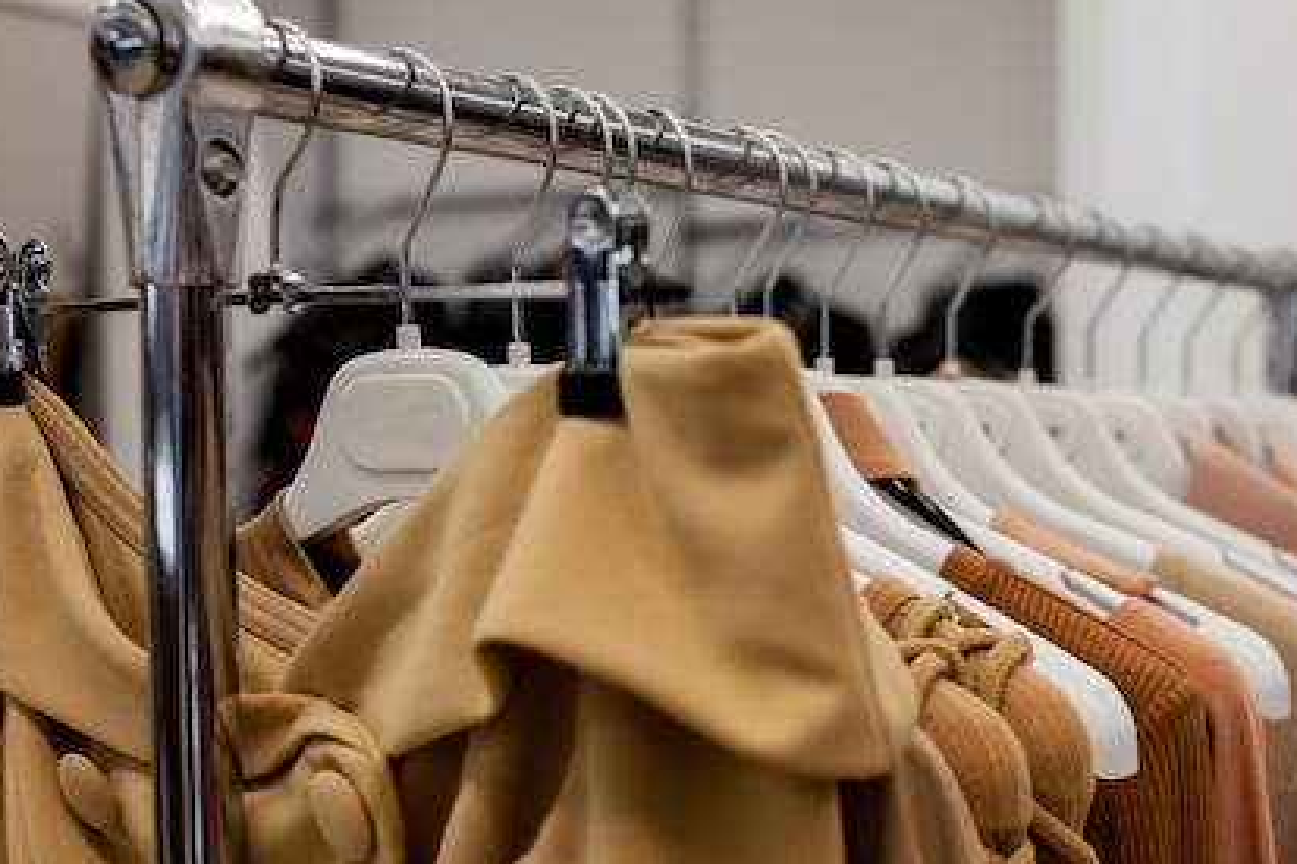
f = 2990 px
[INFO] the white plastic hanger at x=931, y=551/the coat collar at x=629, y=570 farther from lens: The white plastic hanger
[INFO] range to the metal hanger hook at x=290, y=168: 111.7 cm
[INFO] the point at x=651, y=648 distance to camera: 97.3 cm
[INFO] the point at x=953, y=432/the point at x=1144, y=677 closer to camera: The point at x=1144, y=677
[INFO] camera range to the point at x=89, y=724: 112.2 cm
